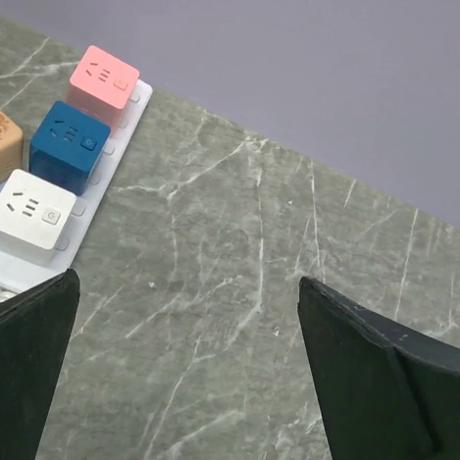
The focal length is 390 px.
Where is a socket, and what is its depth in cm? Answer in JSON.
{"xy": [28, 216], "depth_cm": 32.8}
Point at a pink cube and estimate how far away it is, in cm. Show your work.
Position in the image: (102, 82)
Edge pixels: (73, 71), (126, 101)
Size in pixels = √((126 - 73)² + (101 - 71)²) = 61 px
Real size ≈ 6.0 cm
Distance from the camera = focal length × real size / size in pixels = 390 × 6.0 / 61 = 38.4 cm
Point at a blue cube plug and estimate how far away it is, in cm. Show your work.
Position in the image: (68, 142)
Edge pixels: (35, 132), (97, 162)
Size in pixels = √((97 - 35)² + (162 - 132)²) = 69 px
Real size ≈ 6.1 cm
Distance from the camera = focal length × real size / size in pixels = 390 × 6.1 / 69 = 34.5 cm
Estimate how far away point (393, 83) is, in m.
0.47
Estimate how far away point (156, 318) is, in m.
0.44
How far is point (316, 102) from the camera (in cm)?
51.7
